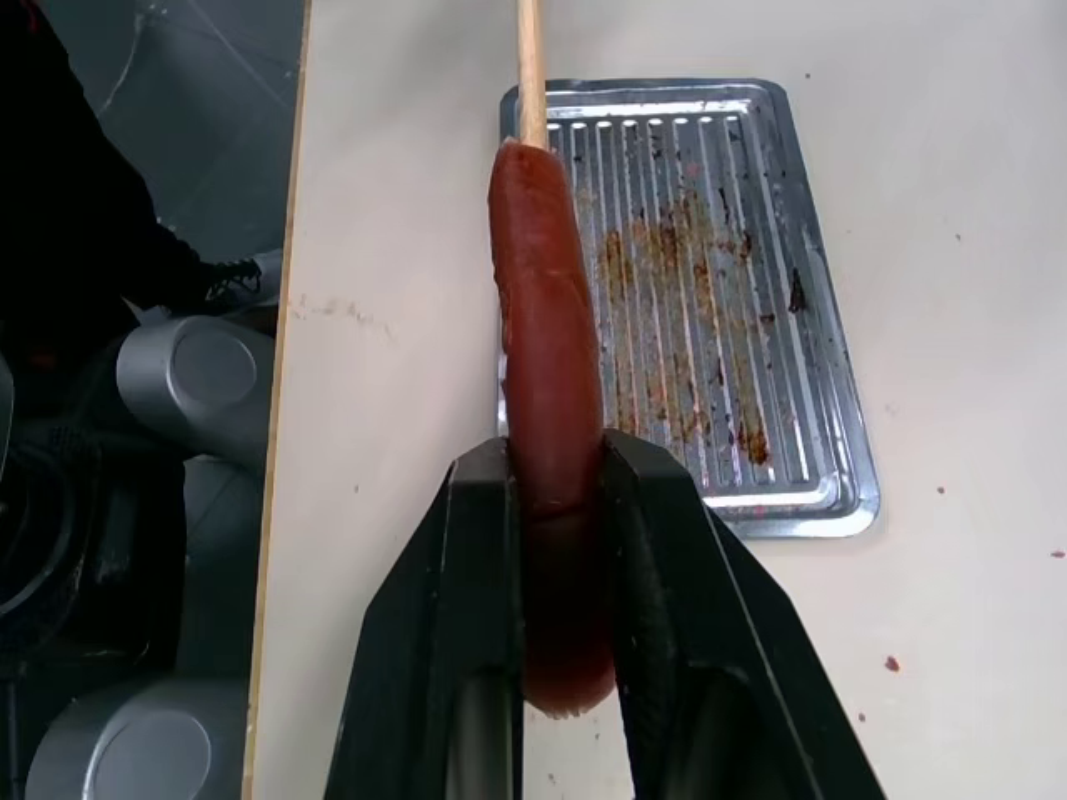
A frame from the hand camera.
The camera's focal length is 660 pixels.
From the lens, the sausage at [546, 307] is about 0.094 m away.
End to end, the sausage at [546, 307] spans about 0.084 m.
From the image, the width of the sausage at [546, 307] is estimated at 0.012 m.
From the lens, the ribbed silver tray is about 0.265 m away.
